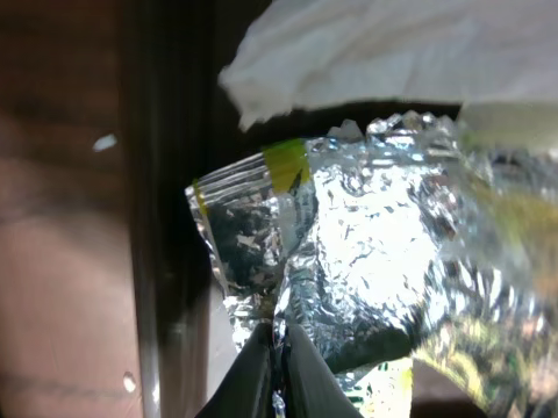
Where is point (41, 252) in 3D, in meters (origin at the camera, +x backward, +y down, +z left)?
(-0.088, 0.010, 0.057)

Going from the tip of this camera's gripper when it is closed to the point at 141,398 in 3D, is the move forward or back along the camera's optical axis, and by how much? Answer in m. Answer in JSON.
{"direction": "forward", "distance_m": 0.022}

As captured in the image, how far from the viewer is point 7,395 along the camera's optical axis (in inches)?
4.30

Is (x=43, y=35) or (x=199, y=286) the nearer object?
(x=43, y=35)

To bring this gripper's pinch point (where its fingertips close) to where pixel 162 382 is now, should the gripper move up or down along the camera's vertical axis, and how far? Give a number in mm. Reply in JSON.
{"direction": "down", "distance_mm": 19}

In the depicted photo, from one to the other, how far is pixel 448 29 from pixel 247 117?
0.045m

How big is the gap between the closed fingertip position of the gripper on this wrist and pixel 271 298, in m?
0.014

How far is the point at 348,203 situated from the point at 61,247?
0.224 ft

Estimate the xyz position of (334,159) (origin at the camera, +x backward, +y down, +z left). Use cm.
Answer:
(-8.2, -1.1, -1.2)

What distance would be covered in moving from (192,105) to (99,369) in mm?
83

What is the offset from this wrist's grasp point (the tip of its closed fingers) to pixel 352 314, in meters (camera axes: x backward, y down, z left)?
(-0.001, -0.007, -0.021)

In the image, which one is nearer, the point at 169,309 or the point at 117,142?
the point at 117,142

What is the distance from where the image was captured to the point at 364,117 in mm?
84

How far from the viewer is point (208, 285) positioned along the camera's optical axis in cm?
9.9

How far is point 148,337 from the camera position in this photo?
105 mm

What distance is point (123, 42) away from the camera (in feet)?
0.230

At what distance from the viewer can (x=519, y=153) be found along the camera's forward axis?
0.296 ft

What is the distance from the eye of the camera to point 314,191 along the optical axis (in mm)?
83

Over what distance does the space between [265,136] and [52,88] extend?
0.141 ft

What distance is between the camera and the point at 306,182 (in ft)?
0.268

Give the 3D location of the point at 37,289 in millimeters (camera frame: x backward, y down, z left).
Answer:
(-93, 20, 61)

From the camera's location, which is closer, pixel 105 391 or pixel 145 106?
pixel 145 106

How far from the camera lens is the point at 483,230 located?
96mm

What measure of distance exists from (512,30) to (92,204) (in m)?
0.097

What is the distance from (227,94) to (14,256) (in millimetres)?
63
